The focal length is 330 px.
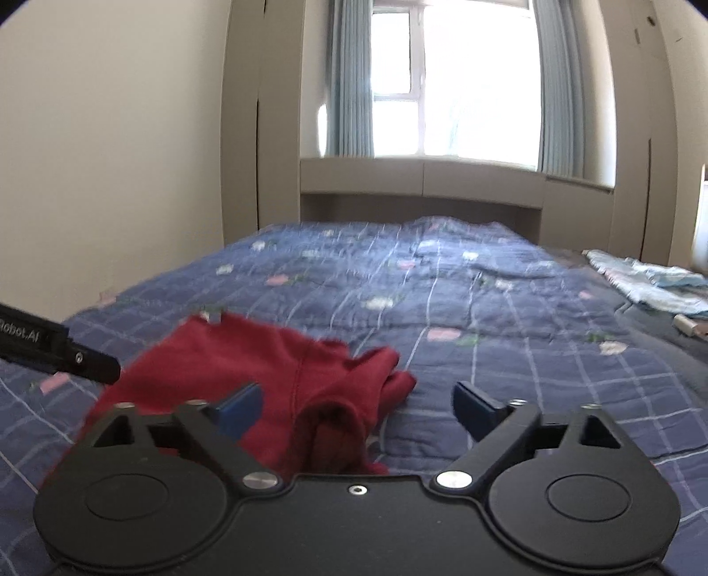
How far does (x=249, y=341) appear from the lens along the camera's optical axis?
0.32 metres

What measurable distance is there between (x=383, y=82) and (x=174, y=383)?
253.1 centimetres

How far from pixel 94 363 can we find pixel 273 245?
834 mm

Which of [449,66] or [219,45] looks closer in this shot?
[219,45]

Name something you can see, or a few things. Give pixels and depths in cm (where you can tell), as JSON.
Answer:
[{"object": "quilt", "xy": [487, 319], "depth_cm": 45.4}, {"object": "red garment", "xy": [319, 390]}, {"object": "pale blue folded cloth", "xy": [651, 288]}]

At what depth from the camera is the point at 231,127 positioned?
1.76 metres

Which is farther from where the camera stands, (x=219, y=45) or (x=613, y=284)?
(x=219, y=45)

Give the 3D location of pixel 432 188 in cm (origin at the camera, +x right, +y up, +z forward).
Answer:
(40.1, 62.5, 169.1)

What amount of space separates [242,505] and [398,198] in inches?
78.21

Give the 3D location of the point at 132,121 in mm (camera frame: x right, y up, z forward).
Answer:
(-1055, 854, 1101)

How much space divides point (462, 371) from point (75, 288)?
1.43 m

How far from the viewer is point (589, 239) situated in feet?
5.07

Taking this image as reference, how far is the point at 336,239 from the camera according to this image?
1053mm

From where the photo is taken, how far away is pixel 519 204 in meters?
1.60

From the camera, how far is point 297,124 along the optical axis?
5.538ft

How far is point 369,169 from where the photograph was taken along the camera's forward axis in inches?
67.95

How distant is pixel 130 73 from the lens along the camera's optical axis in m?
0.97

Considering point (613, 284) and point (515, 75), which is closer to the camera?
point (613, 284)
